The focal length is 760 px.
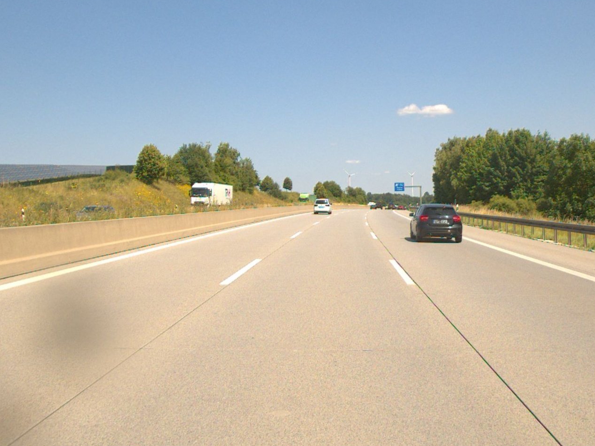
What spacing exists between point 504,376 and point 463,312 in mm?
3850

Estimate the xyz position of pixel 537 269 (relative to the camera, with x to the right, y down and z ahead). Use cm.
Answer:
(549, 104, 1709)

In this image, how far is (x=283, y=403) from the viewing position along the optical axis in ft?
19.0

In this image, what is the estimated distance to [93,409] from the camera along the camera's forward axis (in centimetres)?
569

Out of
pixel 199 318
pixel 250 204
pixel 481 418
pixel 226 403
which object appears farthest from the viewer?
pixel 250 204

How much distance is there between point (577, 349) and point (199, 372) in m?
3.93

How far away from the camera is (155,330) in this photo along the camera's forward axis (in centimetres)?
905

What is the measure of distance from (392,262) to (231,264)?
407 cm

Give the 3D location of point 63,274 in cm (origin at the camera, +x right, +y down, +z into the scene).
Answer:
(-470, 98, 1571)

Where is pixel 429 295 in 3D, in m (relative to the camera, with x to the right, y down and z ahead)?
(2.16, 1.14, 12.39)

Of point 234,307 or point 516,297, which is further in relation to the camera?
point 516,297

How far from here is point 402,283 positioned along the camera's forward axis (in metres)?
14.2

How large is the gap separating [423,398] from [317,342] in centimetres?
240

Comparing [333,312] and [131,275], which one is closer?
[333,312]

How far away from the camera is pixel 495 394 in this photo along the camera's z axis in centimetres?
607

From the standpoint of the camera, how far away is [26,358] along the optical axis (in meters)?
7.53

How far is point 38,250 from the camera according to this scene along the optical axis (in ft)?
54.8

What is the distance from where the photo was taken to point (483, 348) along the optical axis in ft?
25.8

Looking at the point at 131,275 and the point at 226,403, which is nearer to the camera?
the point at 226,403

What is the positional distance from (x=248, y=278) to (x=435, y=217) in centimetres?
1384

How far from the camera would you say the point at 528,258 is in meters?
20.6

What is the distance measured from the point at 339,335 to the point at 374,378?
6.90 feet

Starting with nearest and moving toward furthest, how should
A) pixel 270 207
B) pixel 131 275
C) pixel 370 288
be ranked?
pixel 370 288 → pixel 131 275 → pixel 270 207
